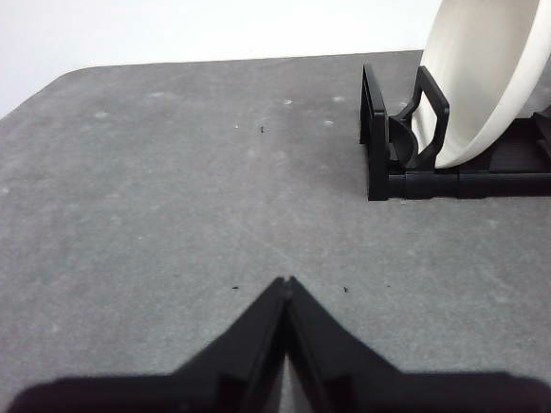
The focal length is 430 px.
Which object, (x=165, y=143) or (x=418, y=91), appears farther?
(x=165, y=143)

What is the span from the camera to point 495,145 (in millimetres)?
322

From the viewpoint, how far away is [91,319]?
27.3 cm

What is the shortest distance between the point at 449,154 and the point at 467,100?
66 mm

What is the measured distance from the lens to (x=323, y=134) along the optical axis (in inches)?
18.15

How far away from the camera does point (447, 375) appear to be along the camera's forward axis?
56 millimetres

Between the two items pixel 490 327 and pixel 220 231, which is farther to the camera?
pixel 220 231

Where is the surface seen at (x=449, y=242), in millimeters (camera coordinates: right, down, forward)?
(125, 26, 307)

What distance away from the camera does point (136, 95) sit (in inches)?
23.46

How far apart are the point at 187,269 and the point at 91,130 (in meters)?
0.286

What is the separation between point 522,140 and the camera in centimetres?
40.4

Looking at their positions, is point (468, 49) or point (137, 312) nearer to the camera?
point (137, 312)

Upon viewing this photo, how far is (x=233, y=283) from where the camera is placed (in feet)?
0.949

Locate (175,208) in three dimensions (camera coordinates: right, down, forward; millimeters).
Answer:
(-84, 2, 365)

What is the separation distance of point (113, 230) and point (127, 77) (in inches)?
15.58

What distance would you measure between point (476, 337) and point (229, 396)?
221 millimetres

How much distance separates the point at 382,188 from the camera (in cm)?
35.1

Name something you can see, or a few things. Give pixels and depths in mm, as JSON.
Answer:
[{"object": "cream plate", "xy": [492, 61], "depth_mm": 337}]
